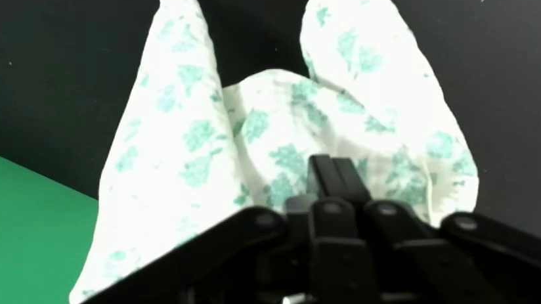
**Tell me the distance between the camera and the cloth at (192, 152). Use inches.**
about 7.2 inches

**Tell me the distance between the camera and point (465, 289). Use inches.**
about 3.7 inches

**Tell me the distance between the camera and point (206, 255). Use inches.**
about 4.2 inches

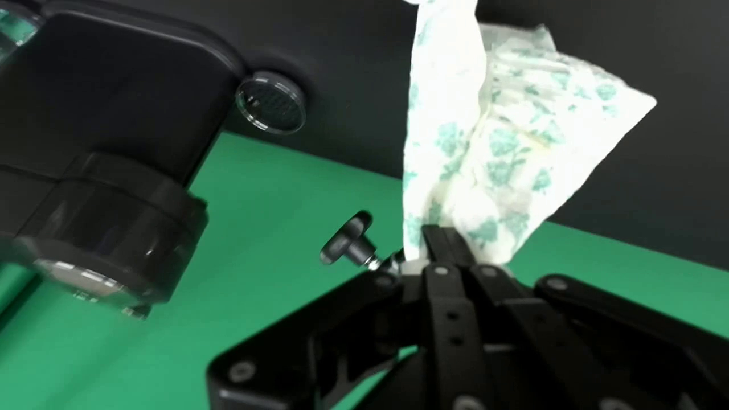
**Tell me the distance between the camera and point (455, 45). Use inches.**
about 6.6 inches

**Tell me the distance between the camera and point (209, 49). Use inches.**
about 19.8 inches

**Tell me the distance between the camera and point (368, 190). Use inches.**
about 27.9 inches

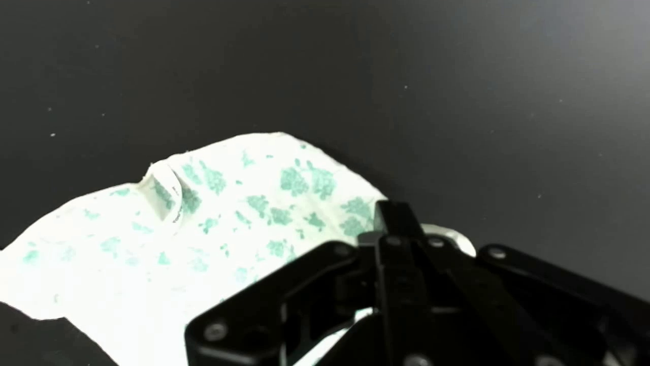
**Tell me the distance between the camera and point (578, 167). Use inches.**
about 8.5 inches

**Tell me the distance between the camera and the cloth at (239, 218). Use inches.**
about 7.7 inches

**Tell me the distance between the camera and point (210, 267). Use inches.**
about 7.8 inches

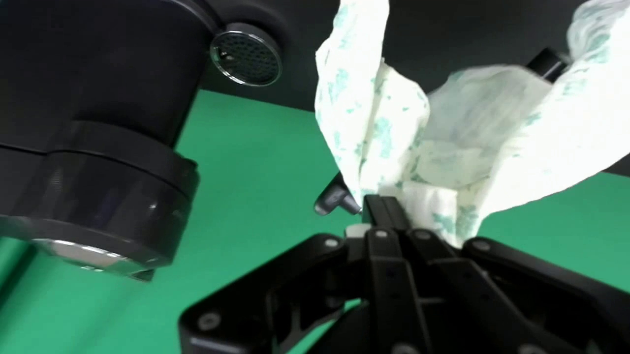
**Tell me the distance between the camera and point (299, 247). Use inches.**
about 4.7 inches

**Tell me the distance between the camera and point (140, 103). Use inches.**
about 14.5 inches

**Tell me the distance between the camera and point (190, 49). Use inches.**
about 16.9 inches

